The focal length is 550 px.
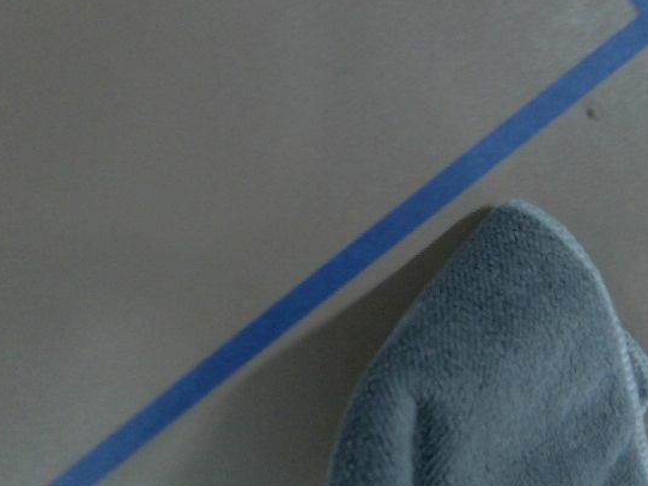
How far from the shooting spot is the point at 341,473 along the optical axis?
15.9 centimetres

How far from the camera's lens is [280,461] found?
0.648 ft

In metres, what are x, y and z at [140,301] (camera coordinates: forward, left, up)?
(0.188, 0.061, -0.019)

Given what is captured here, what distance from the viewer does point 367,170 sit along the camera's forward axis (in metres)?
0.184

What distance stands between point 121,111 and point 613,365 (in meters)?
0.184

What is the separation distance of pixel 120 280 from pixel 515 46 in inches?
6.01

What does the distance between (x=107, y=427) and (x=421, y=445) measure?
0.349 feet

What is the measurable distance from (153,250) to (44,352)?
1.97 inches

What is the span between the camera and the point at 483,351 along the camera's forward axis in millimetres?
172

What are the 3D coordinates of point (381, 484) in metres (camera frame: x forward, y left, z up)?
(0.155, -0.016, -0.067)

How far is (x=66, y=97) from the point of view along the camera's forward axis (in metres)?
0.178

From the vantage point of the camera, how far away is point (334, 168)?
18.4cm

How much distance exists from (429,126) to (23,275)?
0.142 m

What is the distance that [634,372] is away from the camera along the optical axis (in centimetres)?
19.2

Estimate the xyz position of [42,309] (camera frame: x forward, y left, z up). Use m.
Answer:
(0.188, 0.093, -0.022)

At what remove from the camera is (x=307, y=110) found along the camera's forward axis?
0.181 m

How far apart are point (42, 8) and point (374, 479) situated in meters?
0.173

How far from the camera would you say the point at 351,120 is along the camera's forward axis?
0.182 metres
